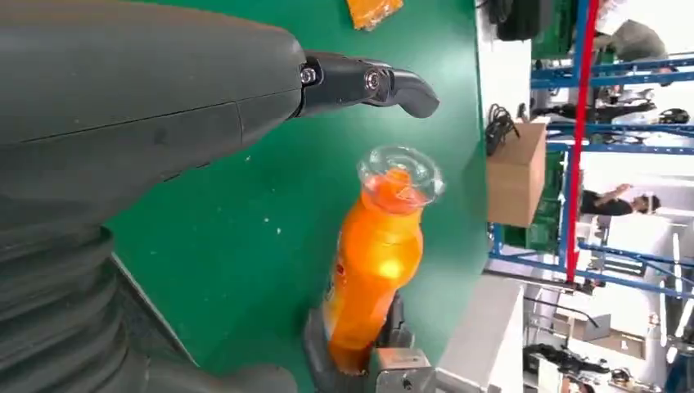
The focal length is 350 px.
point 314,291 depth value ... 374 mm.
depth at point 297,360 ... 358 mm.
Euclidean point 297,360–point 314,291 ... 71 mm.
